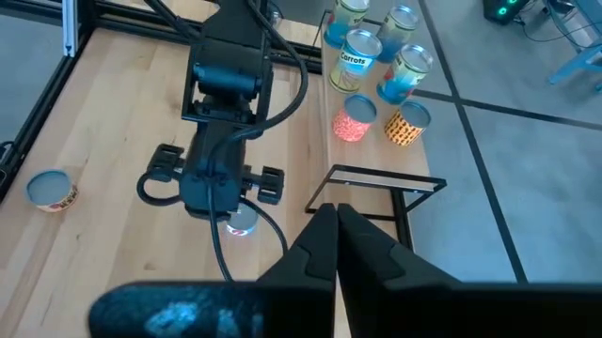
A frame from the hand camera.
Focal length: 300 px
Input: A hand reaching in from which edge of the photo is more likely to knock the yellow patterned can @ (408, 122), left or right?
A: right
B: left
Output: A: right
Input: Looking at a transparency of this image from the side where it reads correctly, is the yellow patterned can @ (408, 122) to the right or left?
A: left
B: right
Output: B: right
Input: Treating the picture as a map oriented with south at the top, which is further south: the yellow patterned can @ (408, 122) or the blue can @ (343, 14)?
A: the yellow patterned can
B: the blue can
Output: B: the blue can
